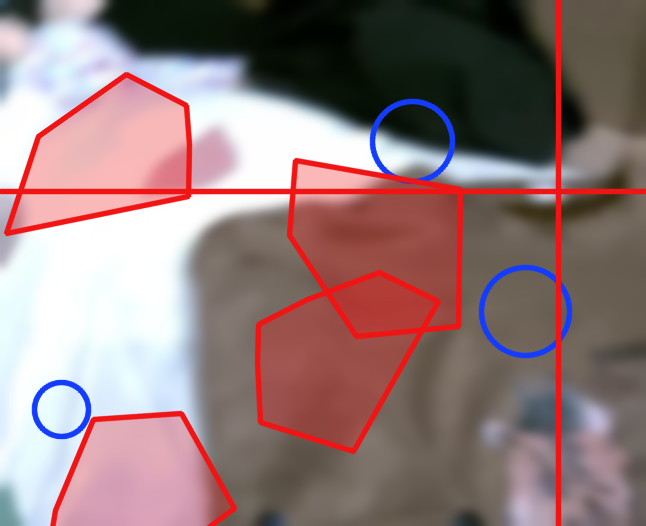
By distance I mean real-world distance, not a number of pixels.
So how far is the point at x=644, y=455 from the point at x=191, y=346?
That's roughly 296mm.
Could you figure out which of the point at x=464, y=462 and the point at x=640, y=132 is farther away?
The point at x=640, y=132 is further away.
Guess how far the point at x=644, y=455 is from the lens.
Approximately 286mm.
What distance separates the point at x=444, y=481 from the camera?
About 291mm from the camera.
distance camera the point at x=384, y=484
It's 291mm away.
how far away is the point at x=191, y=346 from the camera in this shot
It's about 349mm away.
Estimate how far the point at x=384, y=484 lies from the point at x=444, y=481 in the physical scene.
It's about 34mm.
